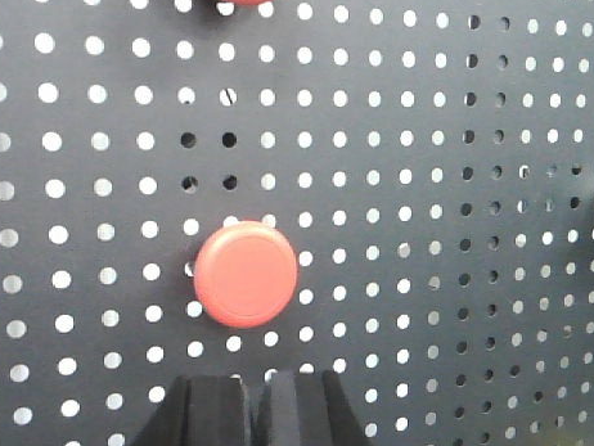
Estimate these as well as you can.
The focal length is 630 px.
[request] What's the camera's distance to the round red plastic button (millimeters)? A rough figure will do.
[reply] 227 mm.
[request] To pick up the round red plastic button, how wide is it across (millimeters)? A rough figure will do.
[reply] 39 mm.
